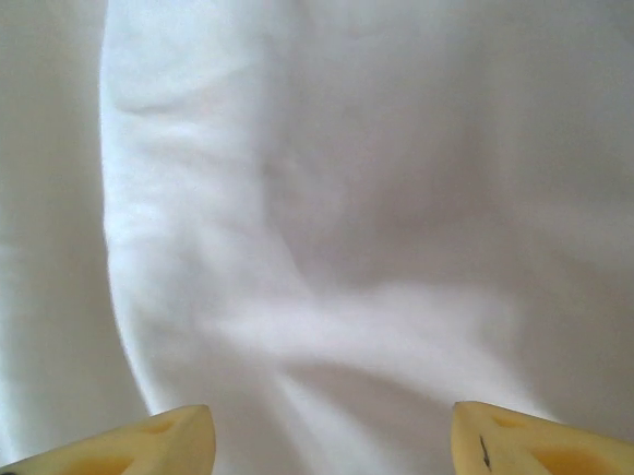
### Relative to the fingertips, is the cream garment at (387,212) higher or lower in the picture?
Higher.

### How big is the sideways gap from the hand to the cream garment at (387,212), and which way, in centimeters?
1.7 cm to the right.

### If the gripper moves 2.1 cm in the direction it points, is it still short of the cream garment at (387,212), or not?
yes

